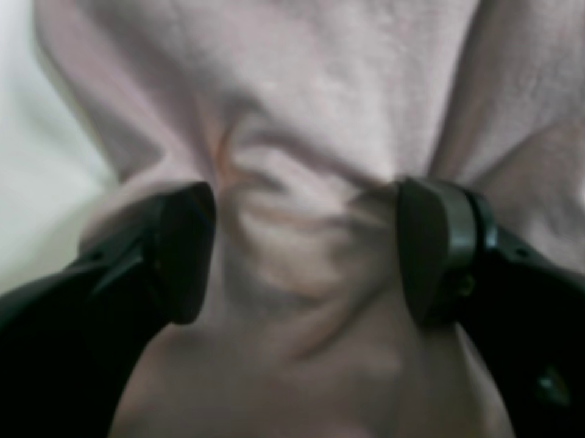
Determine whether the point at (x=555, y=234) is located at a distance greater than 50 millimetres from the camera. (yes/no) yes
Tell me the distance from the viewpoint to the point at (x=286, y=181). [mm] 103 millimetres
what's the real distance the point at (x=290, y=83) to the point at (x=326, y=244)
[mm] 51 millimetres
Next, the distance between the point at (x=555, y=234) and the point at (x=353, y=163). [mm] 64 millimetres
What depth would a depth sensor at the camera report for the point at (x=326, y=244), in mm? 103 millimetres
Where along the depth axis is the point at (x=348, y=95), counting from the camera, in mm? 103 millimetres
